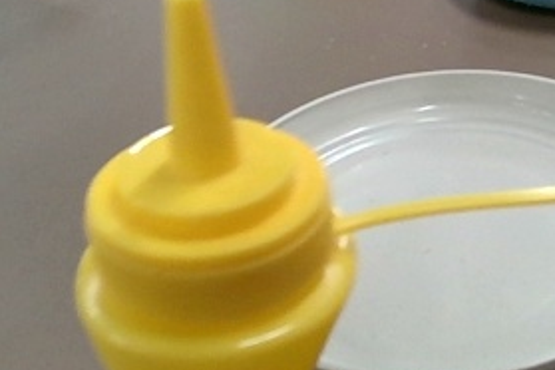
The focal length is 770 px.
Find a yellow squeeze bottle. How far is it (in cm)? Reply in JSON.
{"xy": [217, 267], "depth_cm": 9.3}
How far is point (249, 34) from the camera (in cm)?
53.1
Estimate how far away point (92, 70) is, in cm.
51.4
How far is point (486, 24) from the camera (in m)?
0.494
